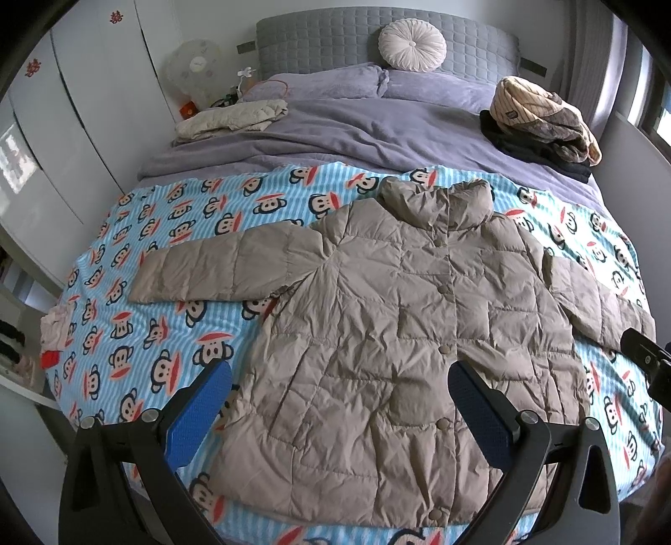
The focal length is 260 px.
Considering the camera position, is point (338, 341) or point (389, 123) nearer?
point (338, 341)

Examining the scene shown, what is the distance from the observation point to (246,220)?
54.2cm

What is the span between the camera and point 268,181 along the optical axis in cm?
60.3

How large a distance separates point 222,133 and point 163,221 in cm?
41.2

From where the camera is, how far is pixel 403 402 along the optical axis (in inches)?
11.80

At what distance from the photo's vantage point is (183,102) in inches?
56.53

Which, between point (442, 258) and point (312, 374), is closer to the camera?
point (312, 374)

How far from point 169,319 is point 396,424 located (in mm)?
445

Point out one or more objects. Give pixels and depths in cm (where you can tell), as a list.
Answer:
- beige quilted puffer jacket (378, 302): 39.1 cm
- round white cushion (413, 44)
- blue monkey-print blanket (155, 318): 43.6 cm
- bed (378, 126): 71.1 cm
- cream folded garment (231, 120): 74.7 cm

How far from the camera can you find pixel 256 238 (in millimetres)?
479

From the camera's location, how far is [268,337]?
374mm

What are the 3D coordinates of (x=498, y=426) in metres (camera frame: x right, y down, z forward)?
(0.052, 0.045, 0.063)

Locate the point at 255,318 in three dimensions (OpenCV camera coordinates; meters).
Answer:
(-0.143, 0.055, 0.432)

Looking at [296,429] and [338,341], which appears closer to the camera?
[296,429]

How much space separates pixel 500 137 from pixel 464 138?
128mm

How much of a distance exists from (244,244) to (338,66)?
1431mm

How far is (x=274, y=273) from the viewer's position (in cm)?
43.0

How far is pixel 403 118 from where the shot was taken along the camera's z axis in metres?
0.74
